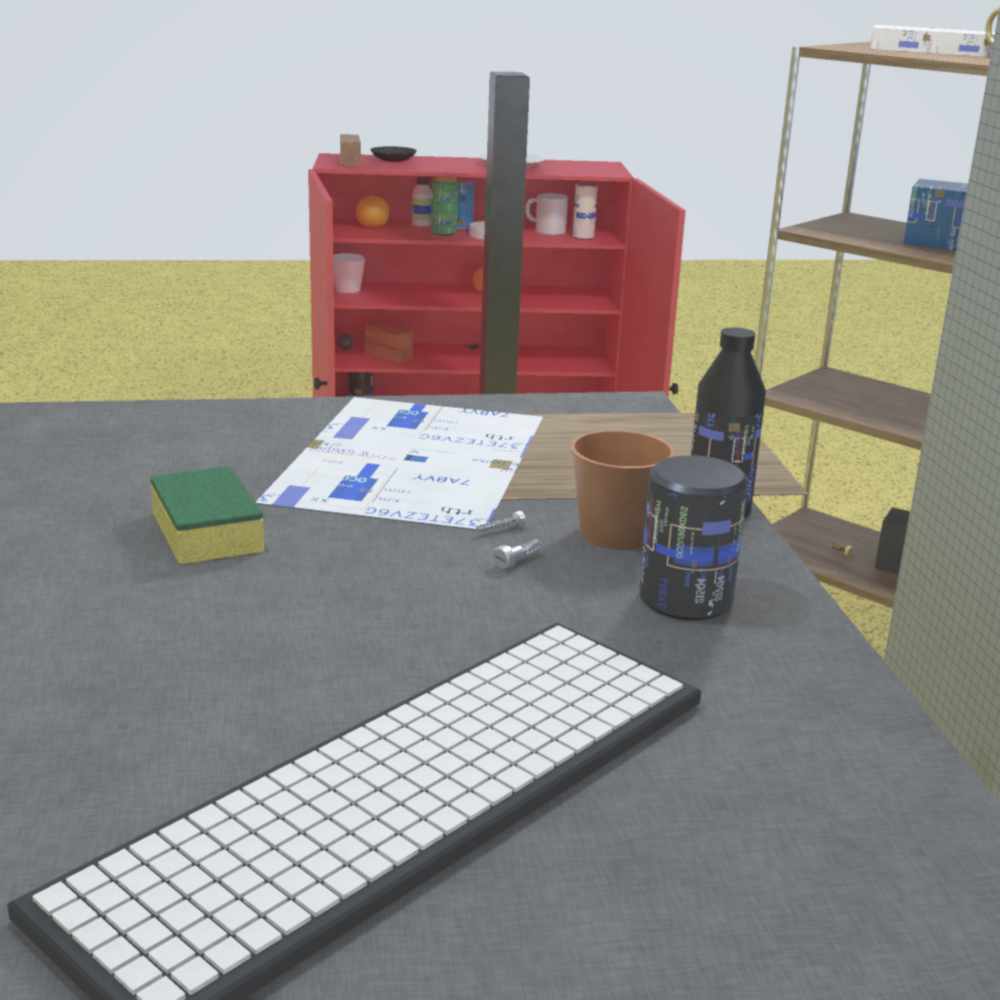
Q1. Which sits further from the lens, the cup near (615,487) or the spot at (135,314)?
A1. The spot at (135,314)

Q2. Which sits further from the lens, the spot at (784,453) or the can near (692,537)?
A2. The spot at (784,453)

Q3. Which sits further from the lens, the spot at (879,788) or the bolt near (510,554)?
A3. The bolt near (510,554)

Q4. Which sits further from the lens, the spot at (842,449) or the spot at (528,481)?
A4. The spot at (842,449)

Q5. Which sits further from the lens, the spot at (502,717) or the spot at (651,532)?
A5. The spot at (651,532)

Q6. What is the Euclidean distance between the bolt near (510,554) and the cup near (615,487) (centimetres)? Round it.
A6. About 10 cm

